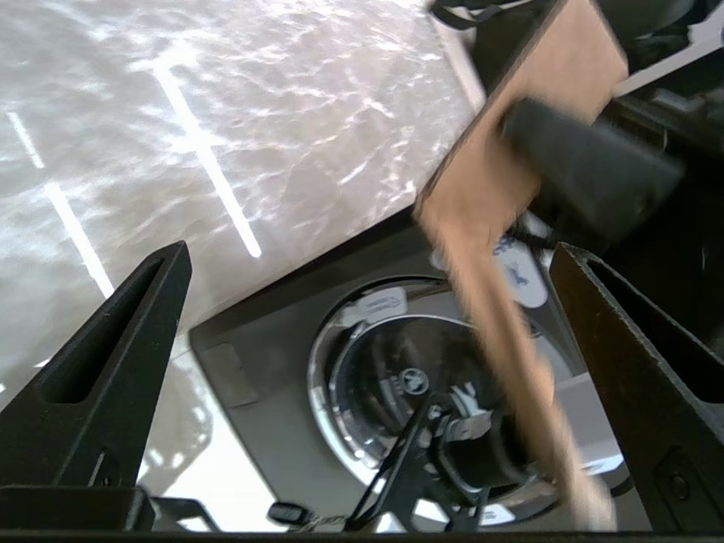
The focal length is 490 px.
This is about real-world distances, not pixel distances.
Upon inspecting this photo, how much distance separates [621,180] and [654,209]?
0.065 feet

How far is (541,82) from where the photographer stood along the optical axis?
11.5cm

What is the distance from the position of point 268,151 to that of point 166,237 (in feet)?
0.402

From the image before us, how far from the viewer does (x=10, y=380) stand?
16.5cm

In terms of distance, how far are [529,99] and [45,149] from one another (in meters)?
0.202

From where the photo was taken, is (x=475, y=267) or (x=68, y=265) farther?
(x=68, y=265)

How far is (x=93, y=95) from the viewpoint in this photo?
0.240 metres

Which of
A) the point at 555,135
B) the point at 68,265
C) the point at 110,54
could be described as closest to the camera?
the point at 555,135

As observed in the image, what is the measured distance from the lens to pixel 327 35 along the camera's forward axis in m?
0.499

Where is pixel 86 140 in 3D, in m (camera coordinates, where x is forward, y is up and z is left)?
(0.227, 0.063, 0.132)

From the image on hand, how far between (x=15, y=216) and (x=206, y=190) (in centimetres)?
10.7

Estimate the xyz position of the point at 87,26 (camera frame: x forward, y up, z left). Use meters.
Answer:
(0.254, 0.132, 0.147)

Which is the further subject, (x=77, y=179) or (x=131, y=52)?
(x=131, y=52)

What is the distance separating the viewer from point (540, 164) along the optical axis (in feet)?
0.400

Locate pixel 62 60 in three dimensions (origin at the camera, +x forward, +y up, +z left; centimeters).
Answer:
(23.3, 10.5, 14.8)

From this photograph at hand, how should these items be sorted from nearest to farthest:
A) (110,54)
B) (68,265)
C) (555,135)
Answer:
1. (555,135)
2. (68,265)
3. (110,54)

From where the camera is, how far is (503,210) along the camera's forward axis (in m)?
0.126

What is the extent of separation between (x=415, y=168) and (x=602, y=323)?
460 millimetres

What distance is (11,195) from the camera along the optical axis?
0.189m

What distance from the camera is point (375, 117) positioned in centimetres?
51.3

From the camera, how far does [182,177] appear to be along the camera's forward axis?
0.267 meters

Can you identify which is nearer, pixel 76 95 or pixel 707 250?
pixel 707 250

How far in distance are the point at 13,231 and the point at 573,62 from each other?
0.201m
